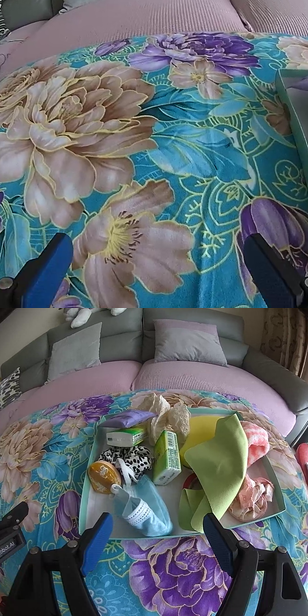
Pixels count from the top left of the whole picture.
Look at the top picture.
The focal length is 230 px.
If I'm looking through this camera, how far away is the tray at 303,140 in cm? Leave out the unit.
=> 17.9
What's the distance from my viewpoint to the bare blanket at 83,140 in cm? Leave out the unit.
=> 27.0
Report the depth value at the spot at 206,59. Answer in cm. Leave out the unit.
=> 31.7
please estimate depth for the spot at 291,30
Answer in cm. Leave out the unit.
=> 38.9
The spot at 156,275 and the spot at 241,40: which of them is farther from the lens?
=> spot at 241,40
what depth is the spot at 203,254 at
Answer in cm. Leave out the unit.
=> 16.8
